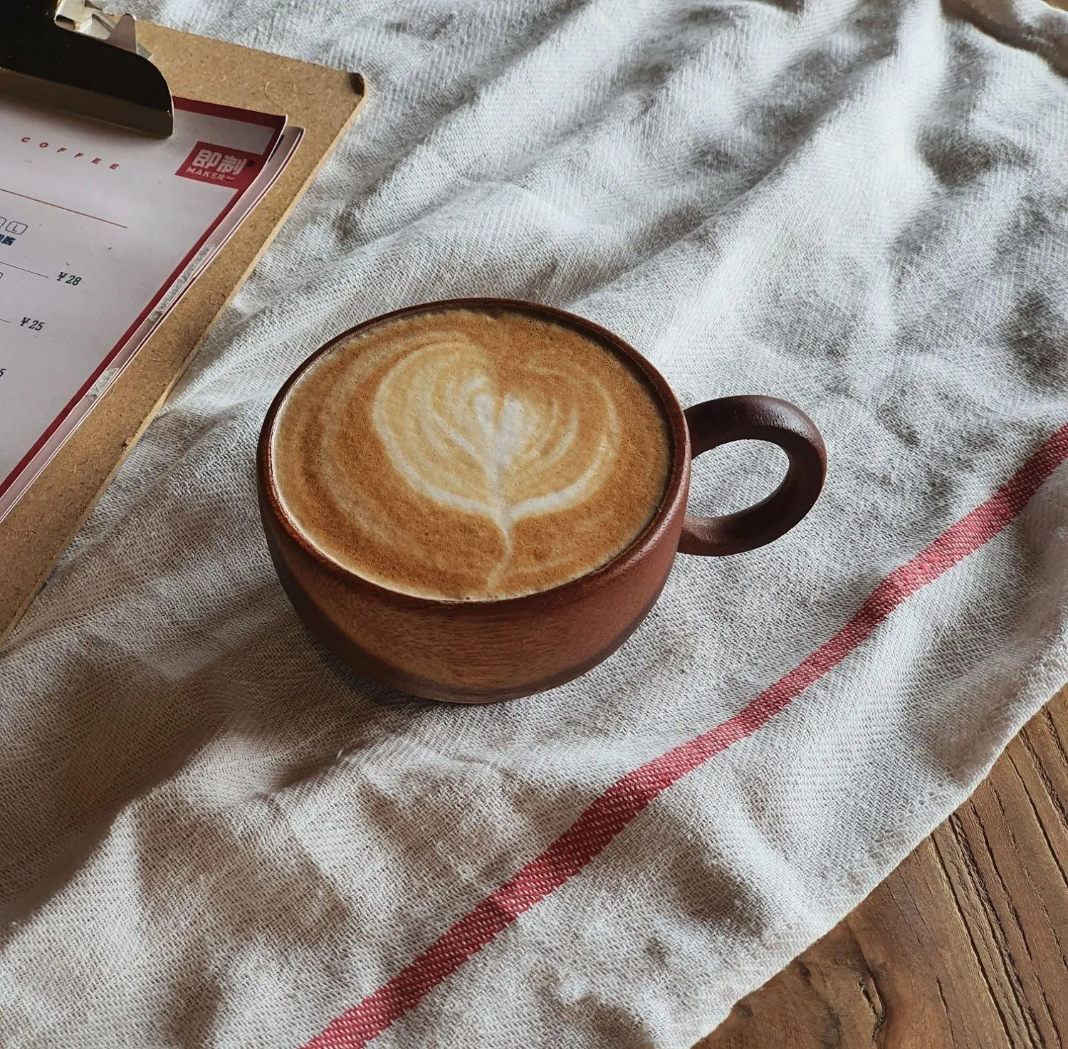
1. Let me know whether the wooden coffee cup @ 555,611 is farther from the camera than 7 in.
yes
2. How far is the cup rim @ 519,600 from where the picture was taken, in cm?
38.2 cm
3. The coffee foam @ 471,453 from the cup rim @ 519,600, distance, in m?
0.044 m
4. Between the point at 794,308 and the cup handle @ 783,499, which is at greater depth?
the point at 794,308
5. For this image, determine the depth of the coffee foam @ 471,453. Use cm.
41.0 cm
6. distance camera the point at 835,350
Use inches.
20.2 in
